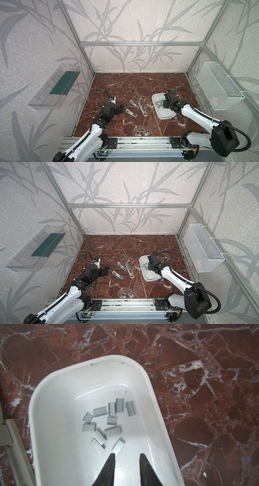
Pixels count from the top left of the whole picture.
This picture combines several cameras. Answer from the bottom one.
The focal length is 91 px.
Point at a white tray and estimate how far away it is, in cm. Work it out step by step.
Location: (112, 357)
Endpoints: (30, 434), (162, 418)
Span in pixels = √((162 − 30)² + (434 − 418)²) = 133 px
Real span ≈ 16.7 cm
Distance from the camera = focal length × real span / span in pixels = 91 × 16.7 / 133 = 11.4 cm
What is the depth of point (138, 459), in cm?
16.6
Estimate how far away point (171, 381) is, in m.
0.187
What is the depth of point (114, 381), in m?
0.179
